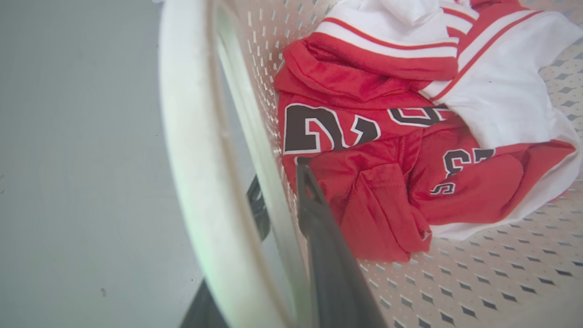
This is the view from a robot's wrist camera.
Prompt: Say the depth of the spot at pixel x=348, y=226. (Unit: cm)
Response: 17.9 cm

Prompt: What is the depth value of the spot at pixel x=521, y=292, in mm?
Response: 130 mm

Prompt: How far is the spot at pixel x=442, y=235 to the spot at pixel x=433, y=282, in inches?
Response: 1.8 in

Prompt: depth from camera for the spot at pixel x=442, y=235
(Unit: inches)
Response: 7.1 in

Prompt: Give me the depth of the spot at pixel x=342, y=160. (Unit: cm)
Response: 19.0 cm

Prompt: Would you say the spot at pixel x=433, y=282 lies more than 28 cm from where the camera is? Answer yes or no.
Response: no

